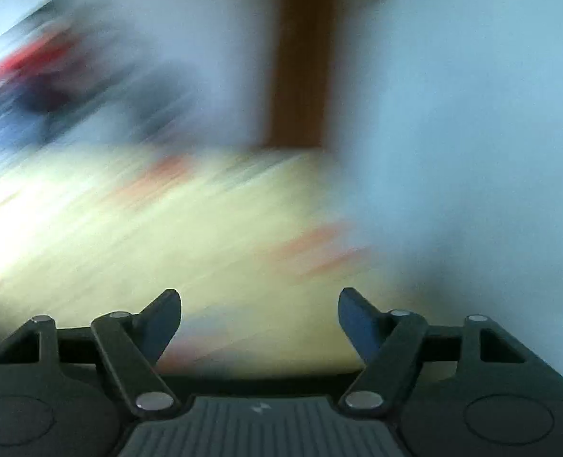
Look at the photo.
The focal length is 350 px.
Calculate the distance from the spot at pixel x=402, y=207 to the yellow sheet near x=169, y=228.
24.8 inches.
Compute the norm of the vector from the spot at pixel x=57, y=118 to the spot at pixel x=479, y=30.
80.0 inches.
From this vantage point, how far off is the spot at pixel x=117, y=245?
16.0 inches.
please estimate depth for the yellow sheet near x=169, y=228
18.1 inches.
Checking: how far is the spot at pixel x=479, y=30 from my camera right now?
20.7 inches.
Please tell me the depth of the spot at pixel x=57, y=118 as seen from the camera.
65.8 inches.
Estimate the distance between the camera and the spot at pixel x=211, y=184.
24.6 inches.
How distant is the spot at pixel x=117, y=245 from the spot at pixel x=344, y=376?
12.1 inches.
